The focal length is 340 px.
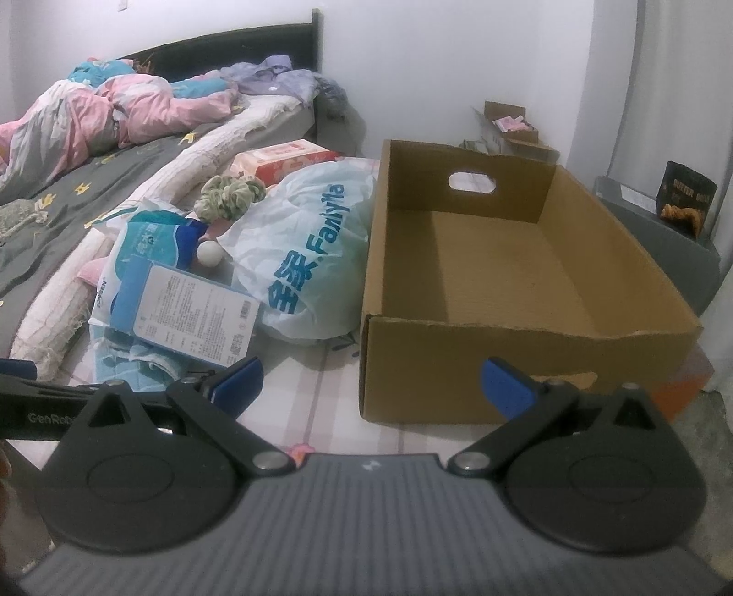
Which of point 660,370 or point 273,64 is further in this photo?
point 273,64

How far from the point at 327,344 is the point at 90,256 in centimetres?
33.1

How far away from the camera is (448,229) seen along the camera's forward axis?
0.522 metres

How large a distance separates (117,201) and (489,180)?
62.9 cm

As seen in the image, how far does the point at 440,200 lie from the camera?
546 mm

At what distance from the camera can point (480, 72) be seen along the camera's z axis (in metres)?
1.696

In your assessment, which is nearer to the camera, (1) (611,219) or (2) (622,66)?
(1) (611,219)

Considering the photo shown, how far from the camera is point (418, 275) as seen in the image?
1.432 ft

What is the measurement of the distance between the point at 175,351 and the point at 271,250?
0.434ft

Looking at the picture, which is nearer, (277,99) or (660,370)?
(660,370)

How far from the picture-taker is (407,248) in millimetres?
478

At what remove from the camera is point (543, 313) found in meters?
0.391

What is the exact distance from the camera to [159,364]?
0.869 feet

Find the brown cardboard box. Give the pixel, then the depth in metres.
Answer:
(518, 275), 0.446 metres

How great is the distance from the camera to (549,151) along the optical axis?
1541 mm

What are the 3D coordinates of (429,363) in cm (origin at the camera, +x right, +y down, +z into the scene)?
(3.7, 5.3, 22.0)

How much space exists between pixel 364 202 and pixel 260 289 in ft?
0.456

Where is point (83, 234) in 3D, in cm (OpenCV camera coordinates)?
(-40.6, -6.9, 35.0)
